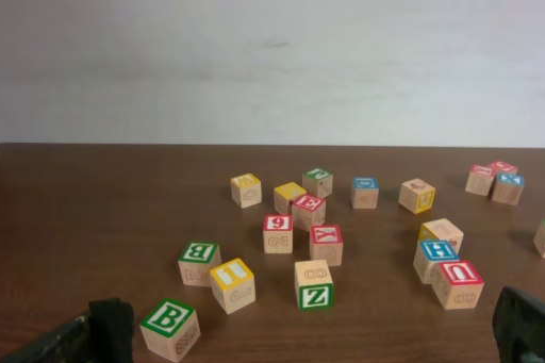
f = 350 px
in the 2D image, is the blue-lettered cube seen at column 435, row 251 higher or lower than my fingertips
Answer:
higher
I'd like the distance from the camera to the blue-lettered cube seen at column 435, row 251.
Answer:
roughly 33.0 centimeters
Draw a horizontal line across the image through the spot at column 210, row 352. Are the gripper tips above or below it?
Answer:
above
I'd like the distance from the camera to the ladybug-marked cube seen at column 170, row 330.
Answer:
roughly 25.1 centimeters
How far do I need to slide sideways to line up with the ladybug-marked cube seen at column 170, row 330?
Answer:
9.6 centimeters to the left
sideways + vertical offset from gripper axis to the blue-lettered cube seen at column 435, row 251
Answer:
12.8 centimeters to the right and 12.4 centimeters down
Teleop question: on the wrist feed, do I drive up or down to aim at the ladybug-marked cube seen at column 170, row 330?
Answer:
down
